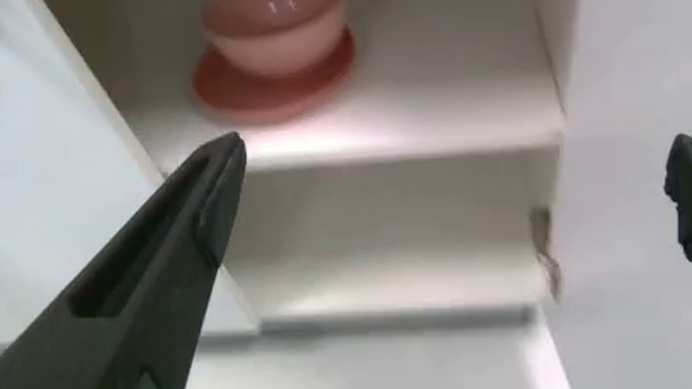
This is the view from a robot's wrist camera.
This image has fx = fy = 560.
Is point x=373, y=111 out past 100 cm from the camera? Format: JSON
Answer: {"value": false}
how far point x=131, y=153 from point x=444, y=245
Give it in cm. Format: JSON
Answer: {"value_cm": 37.1}
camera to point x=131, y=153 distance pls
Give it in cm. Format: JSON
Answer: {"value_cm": 48.7}
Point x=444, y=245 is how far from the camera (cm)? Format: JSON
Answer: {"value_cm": 68.2}
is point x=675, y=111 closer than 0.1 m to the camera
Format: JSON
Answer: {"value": false}
